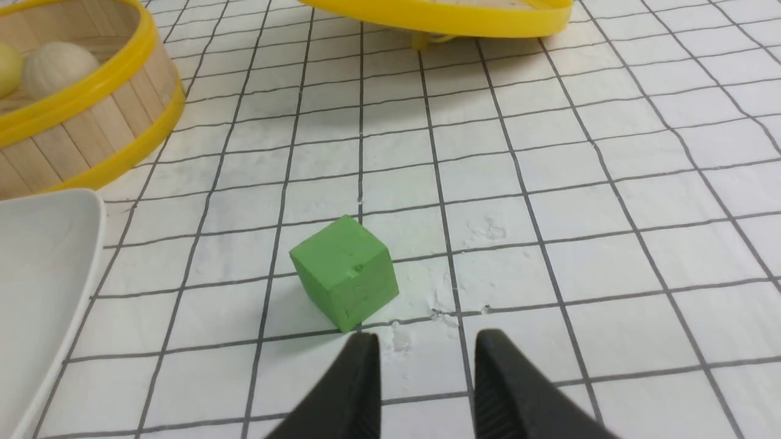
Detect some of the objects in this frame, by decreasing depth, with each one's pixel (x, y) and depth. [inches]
1. yellow ball: [11, 61], 16.6 in
2. beige ball: [52, 67], 14.6 in
3. yellow wooden basket: [89, 133], 13.8 in
4. white bowl: [51, 244], 12.5 in
5. green cube: [345, 269], 9.4 in

